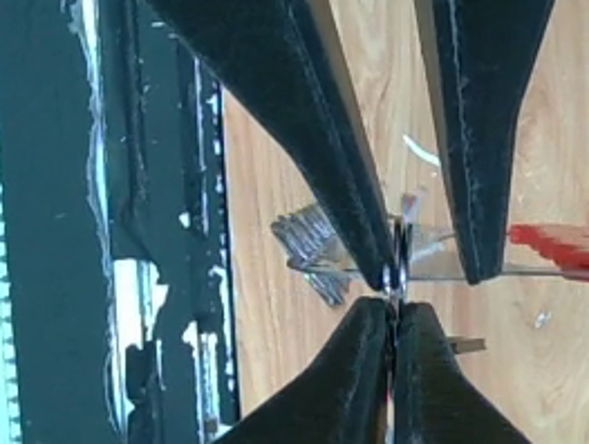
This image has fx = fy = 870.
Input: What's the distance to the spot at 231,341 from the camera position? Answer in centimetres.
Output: Close to 49.2 cm.
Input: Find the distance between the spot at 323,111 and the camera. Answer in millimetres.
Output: It's 108 mm away.
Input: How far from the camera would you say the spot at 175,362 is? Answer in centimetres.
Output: 49.4 cm.
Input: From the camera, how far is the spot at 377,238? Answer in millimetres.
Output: Depth: 132 mm.
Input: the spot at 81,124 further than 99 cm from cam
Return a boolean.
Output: false
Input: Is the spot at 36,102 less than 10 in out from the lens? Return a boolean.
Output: false
